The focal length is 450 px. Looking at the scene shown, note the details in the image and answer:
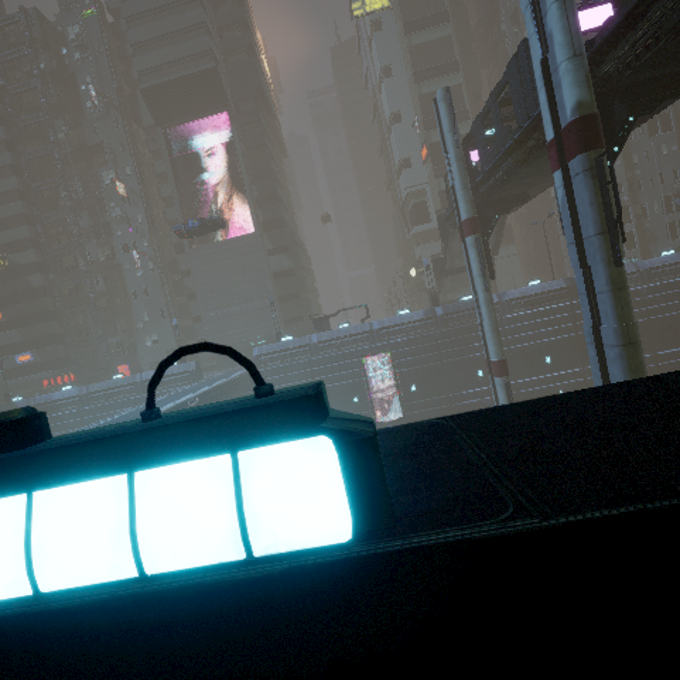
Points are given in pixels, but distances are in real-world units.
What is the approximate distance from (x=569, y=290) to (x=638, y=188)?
24.2m

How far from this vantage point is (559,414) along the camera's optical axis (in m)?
1.93

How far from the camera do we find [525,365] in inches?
1672

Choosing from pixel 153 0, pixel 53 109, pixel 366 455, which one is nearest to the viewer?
pixel 366 455

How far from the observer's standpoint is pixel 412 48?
5783 cm

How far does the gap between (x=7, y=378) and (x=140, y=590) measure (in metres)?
67.5

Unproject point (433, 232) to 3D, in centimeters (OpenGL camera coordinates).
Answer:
(1271, 1476, -6426)

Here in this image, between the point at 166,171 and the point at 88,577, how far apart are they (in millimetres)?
63473

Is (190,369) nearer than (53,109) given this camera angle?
Yes

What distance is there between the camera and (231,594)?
1135 mm

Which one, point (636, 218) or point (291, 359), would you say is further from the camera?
point (636, 218)

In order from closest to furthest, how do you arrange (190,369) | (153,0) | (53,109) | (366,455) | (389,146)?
(366,455), (190,369), (153,0), (53,109), (389,146)

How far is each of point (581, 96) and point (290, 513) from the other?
56.9ft

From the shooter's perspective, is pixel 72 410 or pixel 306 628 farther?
pixel 72 410

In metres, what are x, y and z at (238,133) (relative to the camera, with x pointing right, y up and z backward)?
(-12.33, 24.61, -54.12)

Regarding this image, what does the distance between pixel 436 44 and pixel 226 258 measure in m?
36.8

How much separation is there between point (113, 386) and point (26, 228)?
25.5m

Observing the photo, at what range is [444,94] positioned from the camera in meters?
28.5

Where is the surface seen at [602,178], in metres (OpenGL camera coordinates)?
(7.93, 4.86, -14.52)

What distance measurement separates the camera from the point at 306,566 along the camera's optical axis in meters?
1.12

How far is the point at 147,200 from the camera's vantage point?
57827mm

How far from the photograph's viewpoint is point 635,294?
137 ft

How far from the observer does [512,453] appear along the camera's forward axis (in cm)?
160
